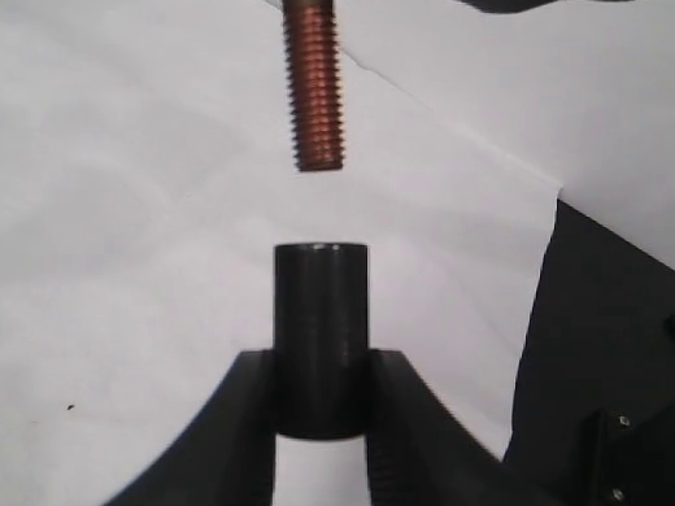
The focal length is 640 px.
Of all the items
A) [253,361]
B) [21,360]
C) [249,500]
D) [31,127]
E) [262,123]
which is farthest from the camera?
[262,123]

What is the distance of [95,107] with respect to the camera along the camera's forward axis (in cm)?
53.6

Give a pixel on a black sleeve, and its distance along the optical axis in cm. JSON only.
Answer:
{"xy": [321, 312], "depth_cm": 11.5}

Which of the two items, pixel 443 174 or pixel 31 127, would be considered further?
pixel 443 174

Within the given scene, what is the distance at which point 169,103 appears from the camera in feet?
1.90

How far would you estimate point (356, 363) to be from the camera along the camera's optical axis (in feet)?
0.38

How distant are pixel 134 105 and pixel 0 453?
1.064ft

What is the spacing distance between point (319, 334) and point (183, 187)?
0.42 metres

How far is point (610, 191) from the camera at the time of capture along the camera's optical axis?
0.71m

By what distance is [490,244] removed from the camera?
62.5 cm

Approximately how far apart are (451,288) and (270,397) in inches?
18.40

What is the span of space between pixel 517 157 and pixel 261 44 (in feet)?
1.05

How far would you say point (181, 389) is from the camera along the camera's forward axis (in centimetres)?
39.6

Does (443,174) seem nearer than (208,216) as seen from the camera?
No

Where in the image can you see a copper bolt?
(316,87)

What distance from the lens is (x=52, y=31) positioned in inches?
22.79

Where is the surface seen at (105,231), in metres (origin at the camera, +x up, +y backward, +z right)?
(0.015, -0.452, -0.165)

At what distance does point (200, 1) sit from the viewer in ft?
2.36

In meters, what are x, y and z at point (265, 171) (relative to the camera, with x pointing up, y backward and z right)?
(0.073, -0.567, -0.064)
